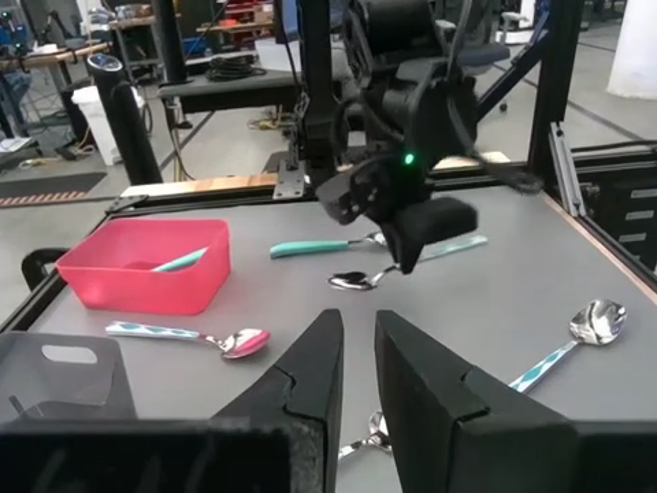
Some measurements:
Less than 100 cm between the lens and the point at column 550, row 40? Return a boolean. True
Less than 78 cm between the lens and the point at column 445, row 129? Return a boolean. True
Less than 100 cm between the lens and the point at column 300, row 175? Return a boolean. True
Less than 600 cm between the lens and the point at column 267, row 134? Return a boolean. True
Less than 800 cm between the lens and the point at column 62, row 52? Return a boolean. True
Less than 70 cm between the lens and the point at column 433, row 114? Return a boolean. True
